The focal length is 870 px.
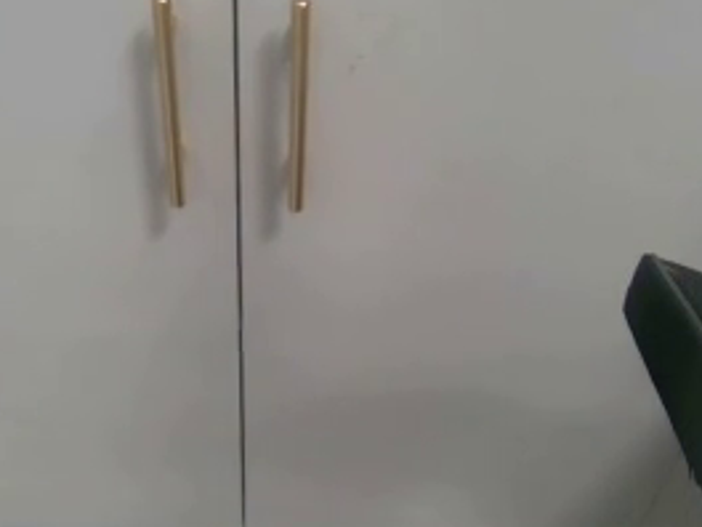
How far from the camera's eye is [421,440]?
73.0cm

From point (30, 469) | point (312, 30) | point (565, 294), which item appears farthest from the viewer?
point (30, 469)

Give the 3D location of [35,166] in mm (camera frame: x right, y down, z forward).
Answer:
(-201, -62, 542)

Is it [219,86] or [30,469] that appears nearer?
[219,86]

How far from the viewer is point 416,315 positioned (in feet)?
2.091

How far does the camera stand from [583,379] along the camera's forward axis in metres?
0.686

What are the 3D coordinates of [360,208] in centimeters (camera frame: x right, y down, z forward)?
(0.5, -3.5, 57.6)

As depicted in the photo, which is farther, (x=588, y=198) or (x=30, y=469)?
(x=30, y=469)

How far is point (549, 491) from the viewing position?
777 millimetres

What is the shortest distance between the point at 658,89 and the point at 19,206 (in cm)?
40.0

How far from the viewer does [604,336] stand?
0.658m

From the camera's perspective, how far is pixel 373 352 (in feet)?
2.166

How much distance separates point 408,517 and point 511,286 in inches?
11.67

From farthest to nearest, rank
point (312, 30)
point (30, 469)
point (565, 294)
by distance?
1. point (30, 469)
2. point (565, 294)
3. point (312, 30)

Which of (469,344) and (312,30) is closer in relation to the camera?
(312,30)

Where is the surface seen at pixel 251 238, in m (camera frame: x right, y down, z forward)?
(-0.068, -0.017, 0.584)

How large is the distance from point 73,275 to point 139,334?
69 millimetres

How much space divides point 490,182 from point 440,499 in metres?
0.344

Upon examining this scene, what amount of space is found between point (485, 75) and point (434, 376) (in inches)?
9.90

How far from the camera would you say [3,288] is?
1.984 feet

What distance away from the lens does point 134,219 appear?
1.870ft

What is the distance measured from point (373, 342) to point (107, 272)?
0.202 meters

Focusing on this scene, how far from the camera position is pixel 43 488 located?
770 millimetres
